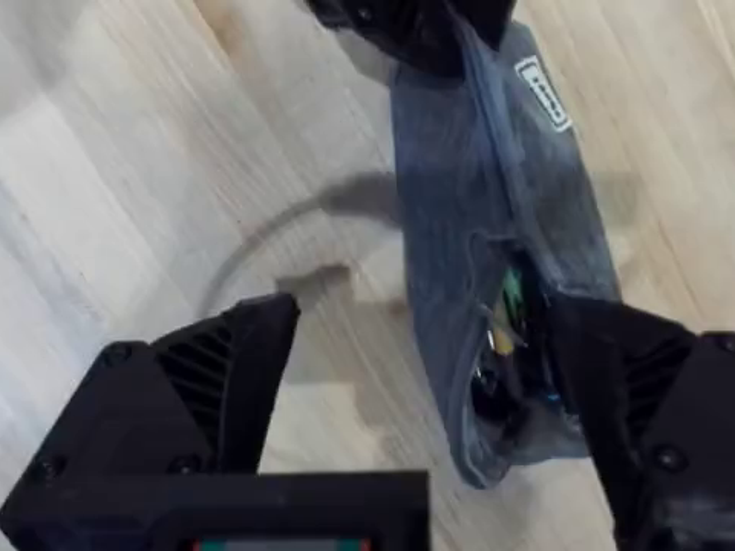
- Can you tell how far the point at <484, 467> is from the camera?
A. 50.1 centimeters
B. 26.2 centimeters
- B. 26.2 centimeters
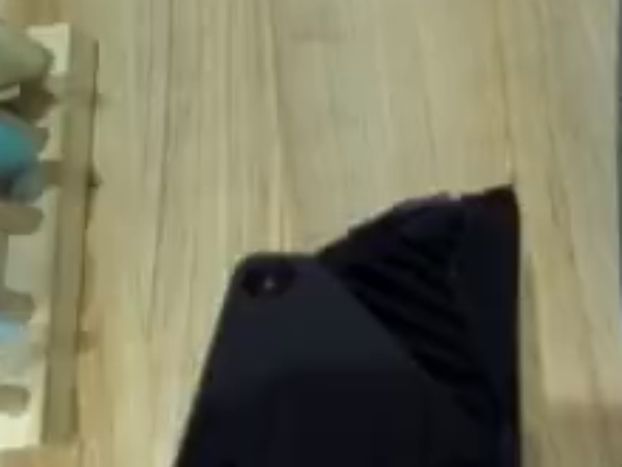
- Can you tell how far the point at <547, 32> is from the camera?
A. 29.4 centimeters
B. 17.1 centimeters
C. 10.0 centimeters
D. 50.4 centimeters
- A. 29.4 centimeters
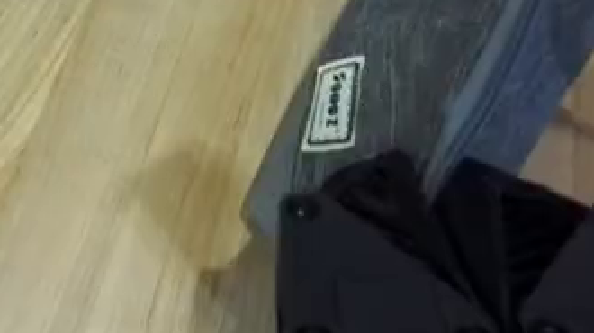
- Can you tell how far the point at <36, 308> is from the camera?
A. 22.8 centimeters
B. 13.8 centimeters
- A. 22.8 centimeters
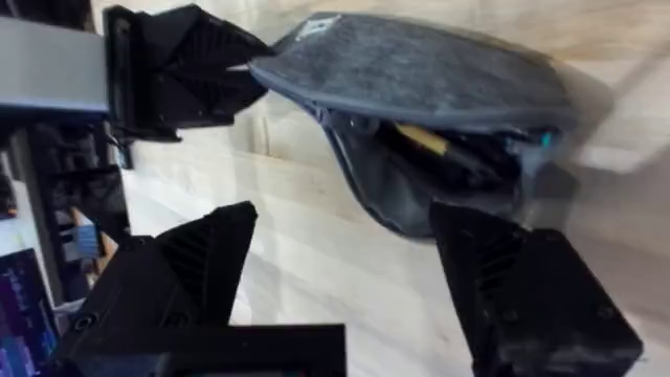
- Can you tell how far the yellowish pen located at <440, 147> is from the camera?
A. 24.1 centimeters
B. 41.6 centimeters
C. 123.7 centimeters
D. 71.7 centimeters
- A. 24.1 centimeters
